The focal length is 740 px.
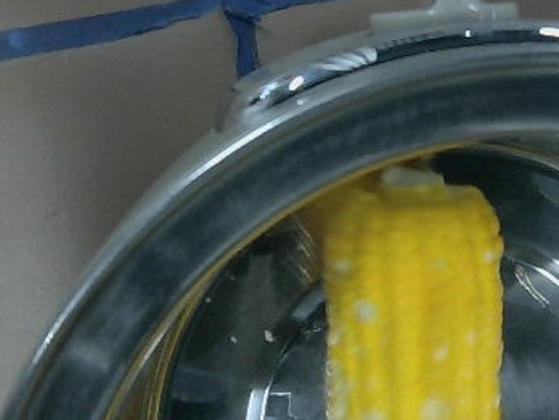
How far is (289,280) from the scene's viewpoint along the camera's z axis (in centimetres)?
23.3

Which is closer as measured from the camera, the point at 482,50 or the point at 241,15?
the point at 482,50

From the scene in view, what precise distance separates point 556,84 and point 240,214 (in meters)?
0.071

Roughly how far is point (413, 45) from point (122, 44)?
0.475ft

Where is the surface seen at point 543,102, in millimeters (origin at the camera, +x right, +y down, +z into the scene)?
(55, -23, 151)

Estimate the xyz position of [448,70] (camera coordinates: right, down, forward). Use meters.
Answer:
(0.034, -0.028, 0.148)

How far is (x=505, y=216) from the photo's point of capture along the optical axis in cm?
22.9

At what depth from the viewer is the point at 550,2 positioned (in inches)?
10.66

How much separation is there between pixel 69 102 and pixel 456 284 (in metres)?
0.157

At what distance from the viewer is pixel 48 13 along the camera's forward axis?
271mm

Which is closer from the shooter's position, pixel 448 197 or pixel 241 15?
pixel 448 197

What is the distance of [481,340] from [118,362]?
0.095m

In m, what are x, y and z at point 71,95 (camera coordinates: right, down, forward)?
(-0.073, -0.041, 0.274)

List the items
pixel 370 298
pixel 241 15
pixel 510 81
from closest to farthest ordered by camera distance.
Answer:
pixel 510 81 < pixel 370 298 < pixel 241 15

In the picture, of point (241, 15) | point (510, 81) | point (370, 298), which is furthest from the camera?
point (241, 15)

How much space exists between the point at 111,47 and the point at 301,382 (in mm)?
135

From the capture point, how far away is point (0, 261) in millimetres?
282

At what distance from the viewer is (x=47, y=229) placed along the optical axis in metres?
0.281

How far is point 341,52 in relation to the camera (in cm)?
16.4

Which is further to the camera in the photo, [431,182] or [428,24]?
[431,182]

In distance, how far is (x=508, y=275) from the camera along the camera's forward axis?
0.250 m

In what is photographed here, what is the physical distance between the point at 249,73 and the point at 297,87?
4.73 inches

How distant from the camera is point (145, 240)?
0.148m
